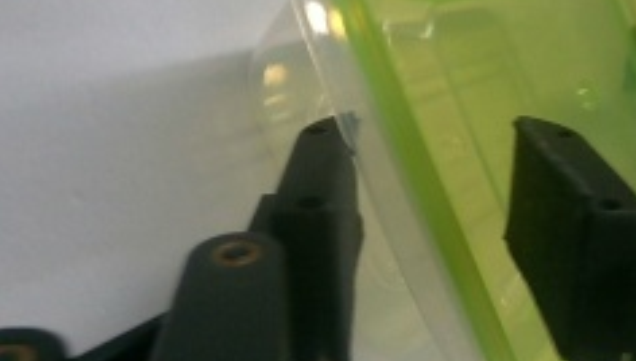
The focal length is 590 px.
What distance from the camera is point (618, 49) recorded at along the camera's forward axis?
0.176 m

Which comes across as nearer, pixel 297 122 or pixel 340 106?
pixel 340 106

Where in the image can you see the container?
[499,60]

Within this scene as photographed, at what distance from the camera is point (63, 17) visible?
119mm

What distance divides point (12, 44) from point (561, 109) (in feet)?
0.428

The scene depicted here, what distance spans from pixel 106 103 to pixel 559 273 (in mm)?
89

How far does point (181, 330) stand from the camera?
6.1 centimetres

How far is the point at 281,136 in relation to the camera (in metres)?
0.139

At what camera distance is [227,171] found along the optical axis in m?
0.131

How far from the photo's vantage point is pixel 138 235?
11.6 cm

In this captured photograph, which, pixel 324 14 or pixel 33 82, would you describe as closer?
pixel 324 14

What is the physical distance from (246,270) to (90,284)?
5.0cm

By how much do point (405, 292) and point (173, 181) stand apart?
6.5cm

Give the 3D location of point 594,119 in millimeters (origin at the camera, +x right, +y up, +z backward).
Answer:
(81, 18, -162)

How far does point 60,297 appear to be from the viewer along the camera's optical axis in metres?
0.105

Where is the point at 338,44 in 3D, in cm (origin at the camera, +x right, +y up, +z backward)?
(0.3, 2.0, -8.6)

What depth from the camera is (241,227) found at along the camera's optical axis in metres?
0.129
